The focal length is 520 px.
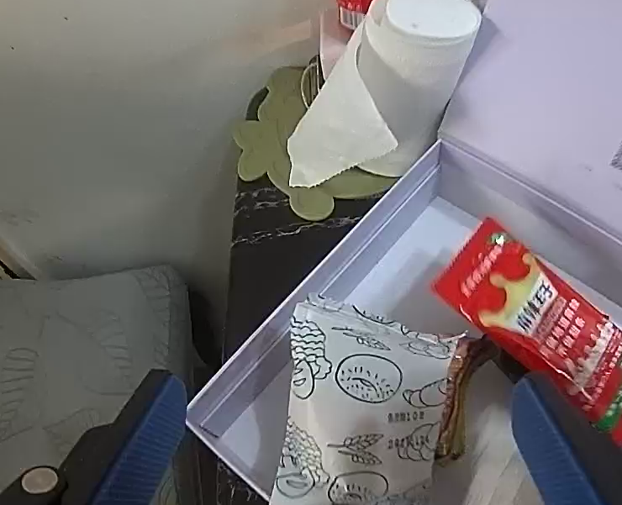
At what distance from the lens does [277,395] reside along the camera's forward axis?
326 mm

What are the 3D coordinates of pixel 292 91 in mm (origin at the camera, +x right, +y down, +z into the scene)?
(-20, -156, 481)

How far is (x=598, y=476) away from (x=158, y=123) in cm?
56.8

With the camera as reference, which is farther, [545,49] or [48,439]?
[48,439]

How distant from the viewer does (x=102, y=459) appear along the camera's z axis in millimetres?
80

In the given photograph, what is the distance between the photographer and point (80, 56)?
48.1 centimetres

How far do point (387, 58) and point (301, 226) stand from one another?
0.165m

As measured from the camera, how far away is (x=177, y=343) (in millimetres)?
744

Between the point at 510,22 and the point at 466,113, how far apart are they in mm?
68

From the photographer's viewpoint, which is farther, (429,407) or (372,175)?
(372,175)

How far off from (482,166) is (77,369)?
672 mm

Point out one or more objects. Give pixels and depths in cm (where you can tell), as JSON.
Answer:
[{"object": "lilac box", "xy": [324, 269], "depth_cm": 31.6}, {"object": "red snack packet", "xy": [550, 328]}, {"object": "grey cushion", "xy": [21, 344], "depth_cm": 78.4}, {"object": "toilet roll", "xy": [408, 67], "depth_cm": 28.8}, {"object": "green mat", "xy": [273, 143], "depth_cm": 45.9}]

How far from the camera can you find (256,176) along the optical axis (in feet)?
1.466

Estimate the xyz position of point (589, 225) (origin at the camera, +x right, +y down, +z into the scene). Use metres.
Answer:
(0.177, -0.016, 0.293)

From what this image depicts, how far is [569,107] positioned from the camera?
0.273m

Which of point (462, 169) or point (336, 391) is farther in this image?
point (462, 169)

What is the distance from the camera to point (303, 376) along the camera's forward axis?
23.5 cm

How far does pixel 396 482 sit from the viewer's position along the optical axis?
0.780 ft
